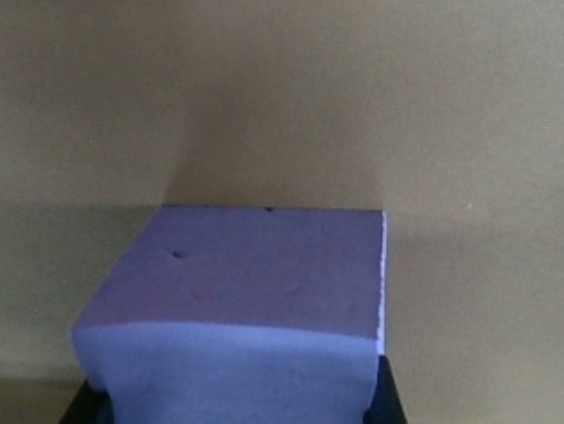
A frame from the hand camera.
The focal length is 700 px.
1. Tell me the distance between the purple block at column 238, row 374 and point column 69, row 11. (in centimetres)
9.7 cm
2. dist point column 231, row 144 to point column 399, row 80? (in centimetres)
4.5 cm
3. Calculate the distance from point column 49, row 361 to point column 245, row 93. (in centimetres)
10.6 cm
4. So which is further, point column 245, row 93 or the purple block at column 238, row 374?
point column 245, row 93
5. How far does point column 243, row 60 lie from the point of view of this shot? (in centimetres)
16.6 cm
